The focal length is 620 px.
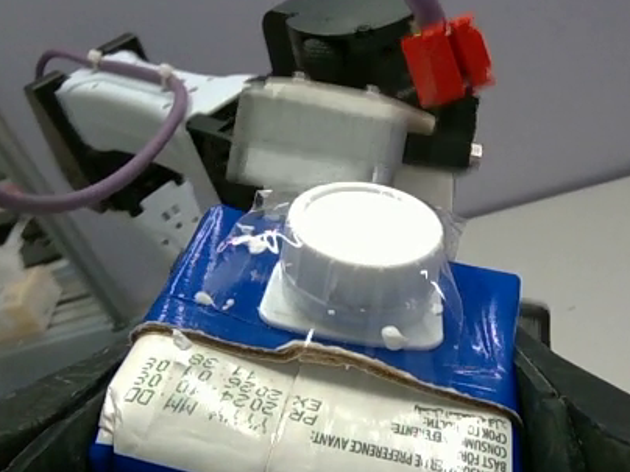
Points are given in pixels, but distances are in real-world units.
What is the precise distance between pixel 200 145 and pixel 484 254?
599 millimetres

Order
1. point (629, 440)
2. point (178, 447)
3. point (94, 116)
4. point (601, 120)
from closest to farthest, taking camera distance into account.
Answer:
point (629, 440)
point (178, 447)
point (94, 116)
point (601, 120)

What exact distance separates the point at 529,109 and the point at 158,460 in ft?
2.72

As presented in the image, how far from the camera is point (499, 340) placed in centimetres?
10.6

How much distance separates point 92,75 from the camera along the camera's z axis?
1.437ft

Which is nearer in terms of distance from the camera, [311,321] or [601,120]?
[311,321]

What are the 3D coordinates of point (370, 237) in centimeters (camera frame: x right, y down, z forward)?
(1.0, 0.0, 10.8)

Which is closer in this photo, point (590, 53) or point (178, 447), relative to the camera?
point (178, 447)

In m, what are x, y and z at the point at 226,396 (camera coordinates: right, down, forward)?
(-0.013, 0.025, 0.095)

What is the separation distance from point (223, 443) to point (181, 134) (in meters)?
0.28

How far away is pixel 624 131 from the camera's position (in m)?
0.86

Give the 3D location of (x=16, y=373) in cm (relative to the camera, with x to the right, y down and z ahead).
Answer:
(-44.1, 20.4, 93.0)

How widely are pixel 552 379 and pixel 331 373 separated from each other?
3.4 cm

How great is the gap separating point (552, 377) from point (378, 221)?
0.04m

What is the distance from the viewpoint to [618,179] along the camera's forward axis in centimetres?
88.8

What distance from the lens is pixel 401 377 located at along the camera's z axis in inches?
3.84

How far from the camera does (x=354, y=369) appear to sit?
0.326ft

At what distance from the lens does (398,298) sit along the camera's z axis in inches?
4.11

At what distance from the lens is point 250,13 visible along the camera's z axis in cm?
72.0

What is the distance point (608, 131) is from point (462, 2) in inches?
12.02

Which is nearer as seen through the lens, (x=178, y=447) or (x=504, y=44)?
(x=178, y=447)

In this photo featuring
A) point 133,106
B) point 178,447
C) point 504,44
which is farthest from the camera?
point 504,44

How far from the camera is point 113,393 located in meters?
0.09
